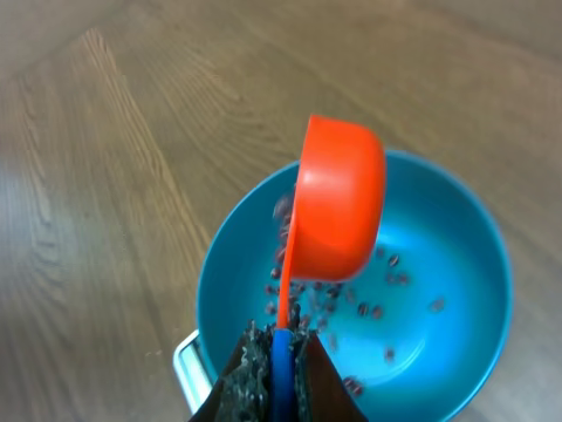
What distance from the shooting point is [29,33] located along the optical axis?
2.472ft

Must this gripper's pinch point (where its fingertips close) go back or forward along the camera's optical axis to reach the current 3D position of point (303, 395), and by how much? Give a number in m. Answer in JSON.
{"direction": "back", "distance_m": 0.031}

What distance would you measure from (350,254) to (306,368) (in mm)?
56

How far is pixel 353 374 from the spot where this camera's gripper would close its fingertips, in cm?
17.2

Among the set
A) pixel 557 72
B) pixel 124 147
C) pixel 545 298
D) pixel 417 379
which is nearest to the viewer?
pixel 417 379

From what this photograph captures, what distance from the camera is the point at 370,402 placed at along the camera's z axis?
8.77 inches

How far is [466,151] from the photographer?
33.0 centimetres

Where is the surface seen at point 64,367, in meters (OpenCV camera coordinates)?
(-0.200, 0.145, 0.356)

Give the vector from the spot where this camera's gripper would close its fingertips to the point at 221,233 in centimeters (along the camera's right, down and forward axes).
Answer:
(-4.0, -2.0, 14.9)

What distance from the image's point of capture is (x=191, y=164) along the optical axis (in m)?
0.444

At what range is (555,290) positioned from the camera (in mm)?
251

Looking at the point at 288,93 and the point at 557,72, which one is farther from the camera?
the point at 288,93

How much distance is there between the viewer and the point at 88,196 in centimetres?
48.0

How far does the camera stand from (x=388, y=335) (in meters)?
0.247

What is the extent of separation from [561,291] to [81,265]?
1.447 feet

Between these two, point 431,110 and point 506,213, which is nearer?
point 506,213

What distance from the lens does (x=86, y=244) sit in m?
0.435

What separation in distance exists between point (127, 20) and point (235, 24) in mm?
282

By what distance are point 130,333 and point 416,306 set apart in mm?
254

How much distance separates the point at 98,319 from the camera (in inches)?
14.62

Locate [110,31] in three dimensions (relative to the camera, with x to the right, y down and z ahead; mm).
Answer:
(-326, -344, 729)

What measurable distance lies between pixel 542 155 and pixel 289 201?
21.6 centimetres

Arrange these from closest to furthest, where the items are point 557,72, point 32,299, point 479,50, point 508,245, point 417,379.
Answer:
point 417,379
point 508,245
point 557,72
point 479,50
point 32,299

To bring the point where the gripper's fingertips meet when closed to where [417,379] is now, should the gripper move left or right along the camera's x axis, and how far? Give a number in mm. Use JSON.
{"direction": "right", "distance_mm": 78}

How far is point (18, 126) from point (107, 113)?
203mm

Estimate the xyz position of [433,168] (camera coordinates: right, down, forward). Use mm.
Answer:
(86, -24, 210)
